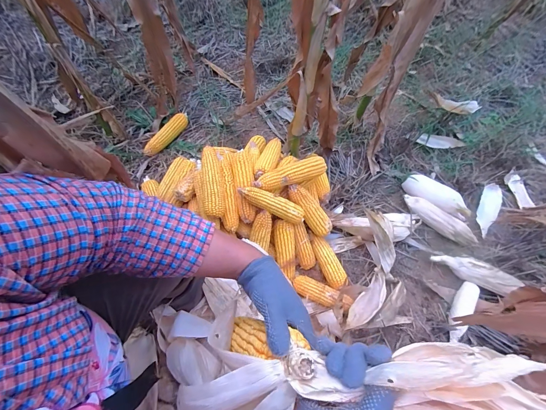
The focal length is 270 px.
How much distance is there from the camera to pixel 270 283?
33.0cm

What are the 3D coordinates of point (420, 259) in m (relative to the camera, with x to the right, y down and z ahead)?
(0.493, 0.183, 0.893)

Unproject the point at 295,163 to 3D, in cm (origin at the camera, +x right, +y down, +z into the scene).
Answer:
(6.6, -12.0, 77.8)

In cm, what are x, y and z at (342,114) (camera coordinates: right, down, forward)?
(29.4, -38.5, 113.4)

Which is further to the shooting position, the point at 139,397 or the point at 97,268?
the point at 139,397

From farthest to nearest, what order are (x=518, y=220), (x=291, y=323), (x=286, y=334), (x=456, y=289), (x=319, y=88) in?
1. (x=518, y=220)
2. (x=456, y=289)
3. (x=319, y=88)
4. (x=291, y=323)
5. (x=286, y=334)

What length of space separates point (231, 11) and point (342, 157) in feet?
3.50

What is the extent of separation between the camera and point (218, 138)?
104.2 centimetres

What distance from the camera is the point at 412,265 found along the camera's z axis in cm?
88.9

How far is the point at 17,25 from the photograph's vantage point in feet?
4.18

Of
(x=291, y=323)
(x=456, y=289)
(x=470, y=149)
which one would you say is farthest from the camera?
(x=470, y=149)

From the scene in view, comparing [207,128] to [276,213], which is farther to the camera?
[207,128]

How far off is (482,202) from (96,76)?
1.65 meters

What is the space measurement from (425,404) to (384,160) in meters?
0.93

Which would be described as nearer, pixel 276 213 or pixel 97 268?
pixel 97 268

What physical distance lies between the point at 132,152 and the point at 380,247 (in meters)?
0.92

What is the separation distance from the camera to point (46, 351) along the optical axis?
234 mm

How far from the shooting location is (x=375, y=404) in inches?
9.20

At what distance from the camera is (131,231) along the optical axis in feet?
1.05

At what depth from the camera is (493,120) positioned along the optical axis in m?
1.20

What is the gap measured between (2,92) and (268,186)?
1.791 feet

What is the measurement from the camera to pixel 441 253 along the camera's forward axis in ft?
2.90

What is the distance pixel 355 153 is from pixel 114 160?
859 mm
